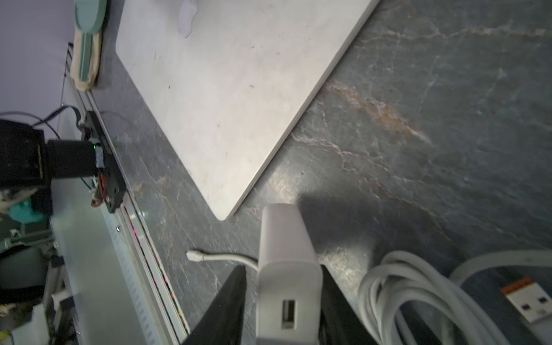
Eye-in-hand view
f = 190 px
Distance between end-effector fingertips and the USB port near (288, 306)? [inches] Format: JSON Answer: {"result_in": 1.0}
